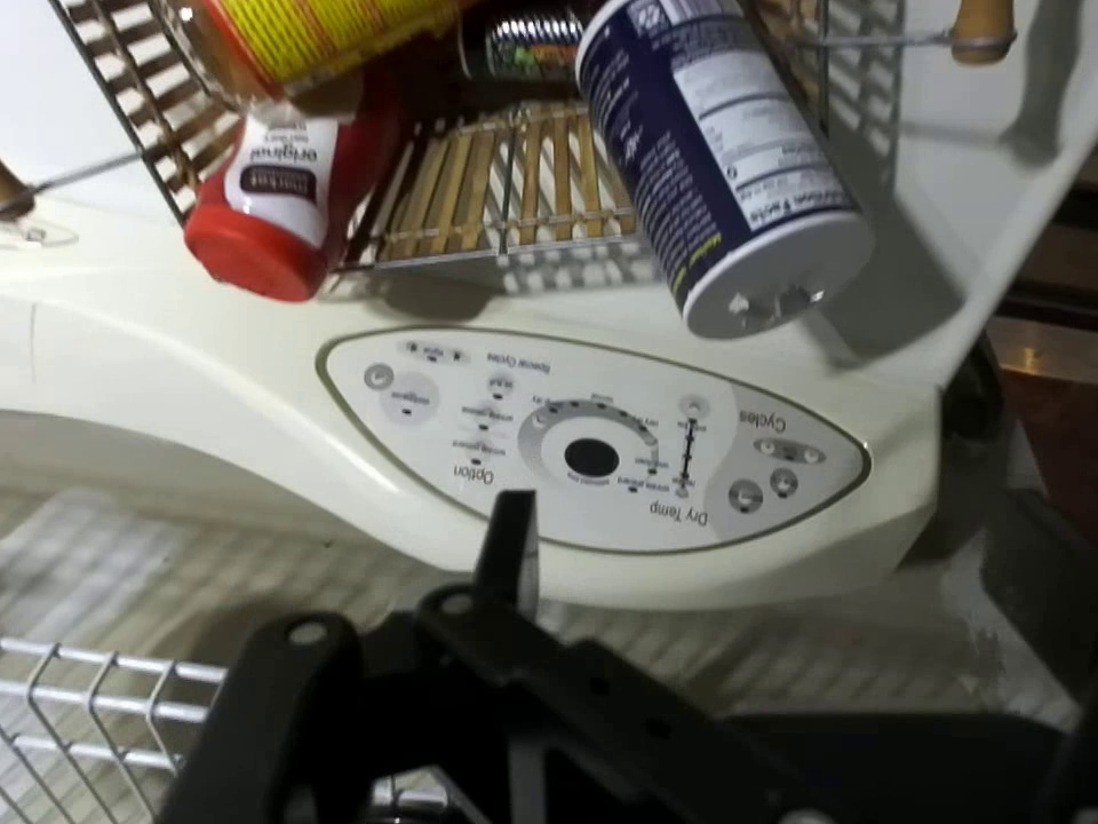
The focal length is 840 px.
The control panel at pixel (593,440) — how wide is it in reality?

13.2 cm

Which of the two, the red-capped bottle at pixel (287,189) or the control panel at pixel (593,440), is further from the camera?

The control panel

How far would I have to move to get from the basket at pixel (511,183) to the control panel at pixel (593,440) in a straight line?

17.3 cm

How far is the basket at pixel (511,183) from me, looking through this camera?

43.8 cm

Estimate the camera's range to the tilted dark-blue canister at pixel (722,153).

32.5 cm

